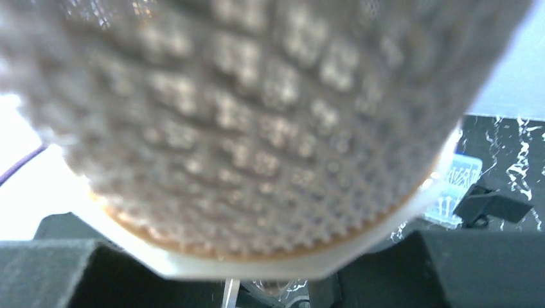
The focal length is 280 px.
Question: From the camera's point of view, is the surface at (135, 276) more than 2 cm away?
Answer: Yes

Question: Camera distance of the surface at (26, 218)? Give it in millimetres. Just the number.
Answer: 577

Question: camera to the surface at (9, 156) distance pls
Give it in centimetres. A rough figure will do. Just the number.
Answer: 53

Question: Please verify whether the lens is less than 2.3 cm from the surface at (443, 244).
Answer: No

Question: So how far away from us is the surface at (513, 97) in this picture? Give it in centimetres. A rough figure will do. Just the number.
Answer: 54

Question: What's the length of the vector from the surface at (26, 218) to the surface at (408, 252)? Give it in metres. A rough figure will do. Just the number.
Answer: 0.77

